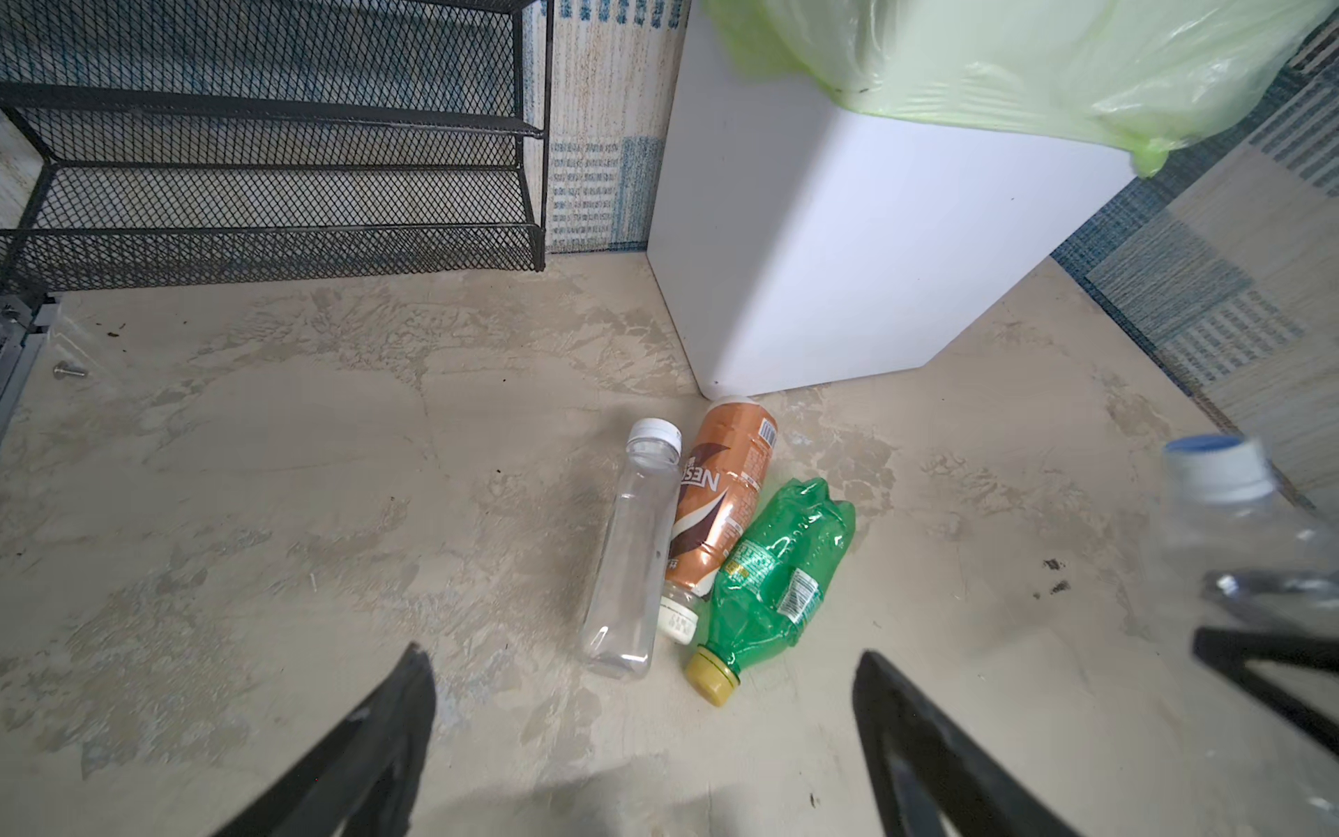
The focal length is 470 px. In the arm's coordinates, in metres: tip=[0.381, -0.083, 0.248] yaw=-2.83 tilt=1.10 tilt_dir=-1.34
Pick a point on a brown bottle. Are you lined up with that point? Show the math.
Brown bottle: pixel (727, 460)
Where the gripper would land, going straight down: (572, 736)
Offset right in the picture ≈ 0.092 m
Offset up in the picture ≈ 0.148 m
Picture right, in the arm's axes = (cos(yaw), sin(yaw)) = (cos(-2.83), sin(-2.83)) = (-0.952, -0.307)
Picture up, in the arm's axes = (-sin(yaw), cos(yaw)) = (0.307, -0.952)
Move = offset right × picture right + offset up × picture up = 0.092 × (-0.952, -0.307) + 0.148 × (0.307, -0.952) = (-0.042, -0.169) m
Goal = tip + move = (0.381, -0.083) + (-0.042, -0.169) = (0.339, -0.252) m
Length of the move = √((-0.042)² + (-0.169)²) = 0.174 m
Lined up (within 0.02 m)? 0.174 ≥ 0.02, so no
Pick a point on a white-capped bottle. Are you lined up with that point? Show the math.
White-capped bottle: pixel (616, 640)
Where the gripper would land, going straight down: (572, 736)
Offset right in the picture ≈ 0.016 m
Offset up in the picture ≈ 0.038 m
Picture right, in the arm's axes = (cos(yaw), sin(yaw)) = (cos(-2.83), sin(-2.83)) = (-0.952, -0.307)
Picture up, in the arm's axes = (-sin(yaw), cos(yaw)) = (0.307, -0.952)
Move = offset right × picture right + offset up × picture up = 0.016 × (-0.952, -0.307) + 0.038 × (0.307, -0.952) = (-0.004, -0.041) m
Goal = tip + move = (0.381, -0.083) + (-0.004, -0.041) = (0.377, -0.124) m
Length of the move = √((-0.004)² + (-0.041)²) = 0.041 m
Lined up (within 0.02 m)? 0.041 ≥ 0.02, so no
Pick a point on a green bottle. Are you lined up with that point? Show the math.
Green bottle: pixel (774, 579)
Where the gripper would land, going straight down: (572, 736)
Offset right in the picture ≈ 0.127 m
Offset up in the picture ≈ 0.081 m
Picture right, in the arm's axes = (cos(yaw), sin(yaw)) = (cos(-2.83), sin(-2.83)) = (-0.952, -0.307)
Picture up, in the arm's axes = (-sin(yaw), cos(yaw)) = (0.307, -0.952)
Move = offset right × picture right + offset up × picture up = 0.127 × (-0.952, -0.307) + 0.081 × (0.307, -0.952) = (-0.096, -0.116) m
Goal = tip + move = (0.381, -0.083) + (-0.096, -0.116) = (0.285, -0.199) m
Length of the move = √((-0.096)² + (-0.116)²) = 0.151 m
Lined up (within 0.02 m)? 0.151 ≥ 0.02, so no
